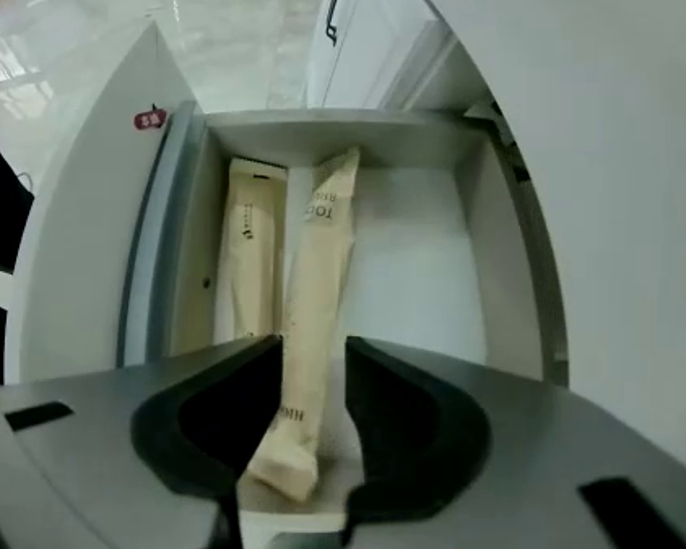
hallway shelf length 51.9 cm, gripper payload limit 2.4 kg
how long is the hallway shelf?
51.9 cm
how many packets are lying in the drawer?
There are two packets in it.
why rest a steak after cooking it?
Resting lets the juices settle so less runs out when you cut it.
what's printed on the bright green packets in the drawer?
they're beige, not green
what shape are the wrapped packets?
long and narrow
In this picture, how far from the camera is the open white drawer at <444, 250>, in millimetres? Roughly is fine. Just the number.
184
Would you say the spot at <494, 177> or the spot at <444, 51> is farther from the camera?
spot at <494, 177>
